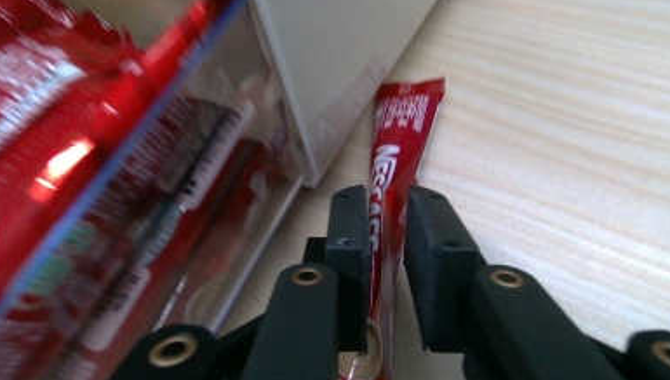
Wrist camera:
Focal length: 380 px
| more distant: pixel <557, 96> or pixel <646, 279> | pixel <557, 96> |
| measured depth of the red Nescafe stick sachet at <406, 128> | 12 centimetres |
| deeper object, pixel <395, 189> vs pixel <413, 278> | pixel <395, 189> |
| closer to viewer pixel <247, 98> vs pixel <227, 300> | pixel <247, 98> |
| estimated depth of pixel <354, 114> | 12 centimetres |
| direct distance the red Nescafe stick sachet at <406, 128>–pixel <354, 114> | 2 centimetres |
| Euclidean pixel <646, 279>–pixel <247, 98> | 12 centimetres |
